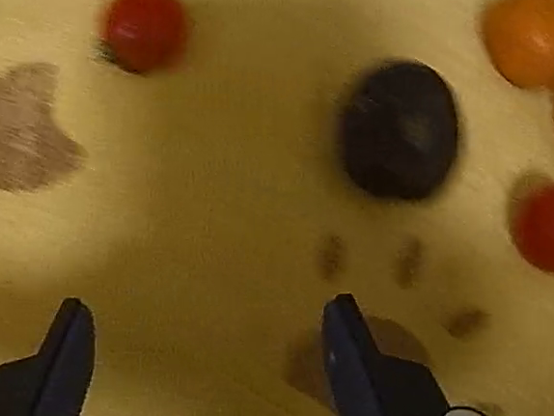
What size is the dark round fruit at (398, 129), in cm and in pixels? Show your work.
Real size ≈ 4.0 cm
Opposite edges: (398, 61), (398, 201)
Size in pixels = 201 - 61 = 140 px
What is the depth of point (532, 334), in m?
0.149
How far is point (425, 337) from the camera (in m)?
0.148
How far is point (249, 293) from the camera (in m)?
0.150
